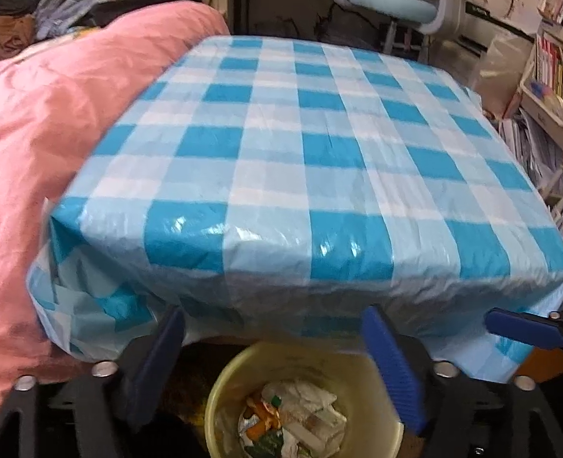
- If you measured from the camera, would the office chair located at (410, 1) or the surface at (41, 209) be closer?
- Should be the surface at (41, 209).
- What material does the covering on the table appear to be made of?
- Shiny plastic
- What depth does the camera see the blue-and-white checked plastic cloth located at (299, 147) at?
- Close to 26.6 centimetres.
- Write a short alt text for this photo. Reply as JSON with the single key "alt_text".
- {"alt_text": "A table with a shiny blue-and-white checked cover, pink fabric to the left, and a round bin holding rubbish in front, seen between dark gripper parts."}
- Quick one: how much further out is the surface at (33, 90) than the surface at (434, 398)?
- By about 17.9 centimetres.
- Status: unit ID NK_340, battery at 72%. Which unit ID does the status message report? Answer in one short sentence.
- The unit ID is NK_340.
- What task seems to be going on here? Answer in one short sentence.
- The gripper may be putting rubbish into the bin, though it isn't clear that it's holding anything.
